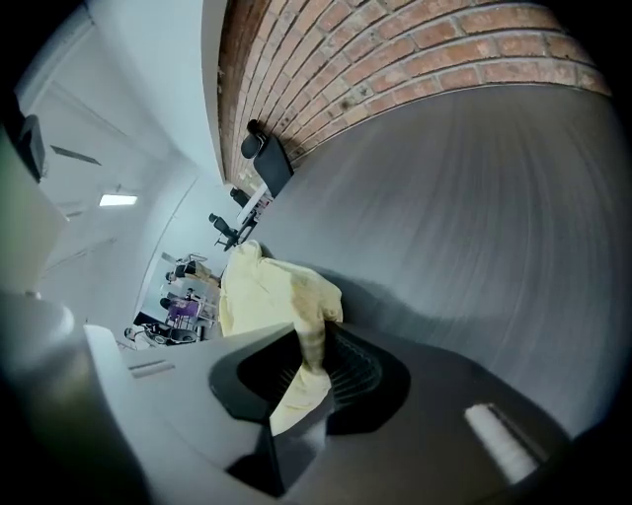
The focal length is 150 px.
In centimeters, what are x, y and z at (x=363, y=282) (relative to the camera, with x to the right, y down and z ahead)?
(5.3, 3.5, 15.2)

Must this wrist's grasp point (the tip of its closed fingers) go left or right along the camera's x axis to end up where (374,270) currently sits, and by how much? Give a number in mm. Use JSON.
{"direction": "right", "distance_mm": 71}

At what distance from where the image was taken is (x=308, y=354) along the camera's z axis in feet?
0.301

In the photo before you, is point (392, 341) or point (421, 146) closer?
point (392, 341)

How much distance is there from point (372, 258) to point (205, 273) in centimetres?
391.3

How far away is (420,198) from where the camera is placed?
148 millimetres

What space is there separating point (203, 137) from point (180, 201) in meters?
2.991

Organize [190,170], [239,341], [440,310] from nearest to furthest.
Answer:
[239,341]
[440,310]
[190,170]

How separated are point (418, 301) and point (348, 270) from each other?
0.085 meters

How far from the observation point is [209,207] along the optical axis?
3328 mm

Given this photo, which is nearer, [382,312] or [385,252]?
[382,312]

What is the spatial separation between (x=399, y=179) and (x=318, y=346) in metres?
0.228

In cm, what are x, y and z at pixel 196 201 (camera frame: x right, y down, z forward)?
(-301.5, -122.6, 311.4)

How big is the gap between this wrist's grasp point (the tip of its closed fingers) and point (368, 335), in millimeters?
49

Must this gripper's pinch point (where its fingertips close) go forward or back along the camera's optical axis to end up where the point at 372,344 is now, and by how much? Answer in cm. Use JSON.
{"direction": "back", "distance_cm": 3.9}

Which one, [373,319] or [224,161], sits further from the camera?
[224,161]

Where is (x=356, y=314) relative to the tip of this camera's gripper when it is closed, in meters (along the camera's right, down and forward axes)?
(0.049, 0.011, 0.032)

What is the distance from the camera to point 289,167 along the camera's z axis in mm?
773

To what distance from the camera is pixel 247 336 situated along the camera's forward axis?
0.074 m

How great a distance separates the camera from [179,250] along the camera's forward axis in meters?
3.172

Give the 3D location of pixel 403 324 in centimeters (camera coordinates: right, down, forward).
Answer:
(7.3, 6.2, 10.4)

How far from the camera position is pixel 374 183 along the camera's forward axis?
21.9cm

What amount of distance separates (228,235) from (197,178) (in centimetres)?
170.9

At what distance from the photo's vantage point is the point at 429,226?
0.418 feet

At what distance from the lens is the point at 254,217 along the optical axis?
1.194 meters

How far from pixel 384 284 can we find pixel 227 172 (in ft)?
10.588

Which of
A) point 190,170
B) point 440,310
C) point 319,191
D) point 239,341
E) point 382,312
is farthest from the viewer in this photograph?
point 190,170
